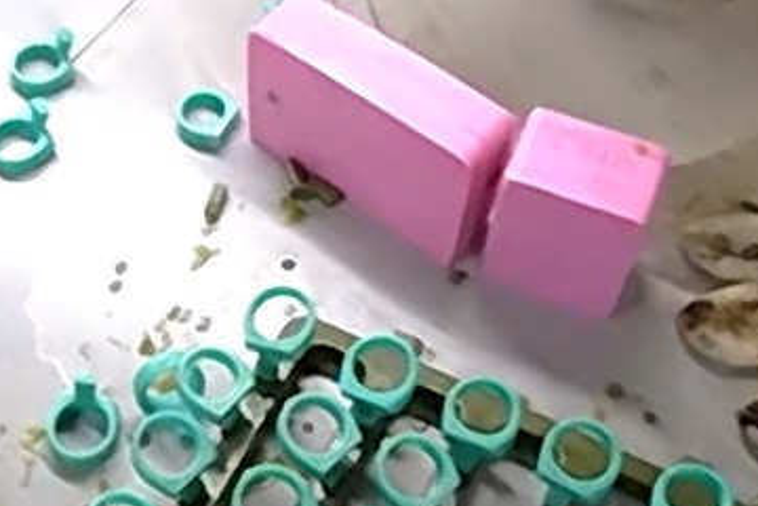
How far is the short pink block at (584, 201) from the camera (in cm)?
49.9
